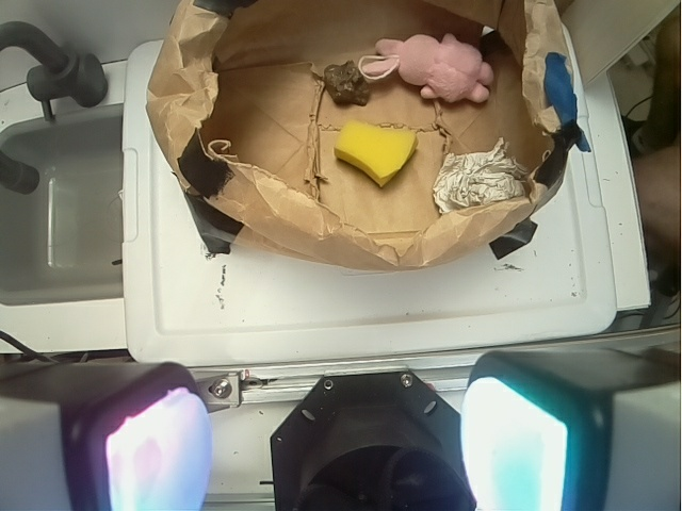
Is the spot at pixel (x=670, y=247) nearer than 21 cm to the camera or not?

No

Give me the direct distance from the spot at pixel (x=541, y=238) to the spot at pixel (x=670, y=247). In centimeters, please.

About 22.6 cm, straight-line.

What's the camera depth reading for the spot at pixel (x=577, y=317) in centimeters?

Its depth is about 27.9 cm.

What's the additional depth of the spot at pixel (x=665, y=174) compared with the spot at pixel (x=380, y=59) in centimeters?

Approximately 7.1 cm.

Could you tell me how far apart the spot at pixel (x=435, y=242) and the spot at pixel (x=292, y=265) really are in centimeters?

My estimate is 14.9 cm.

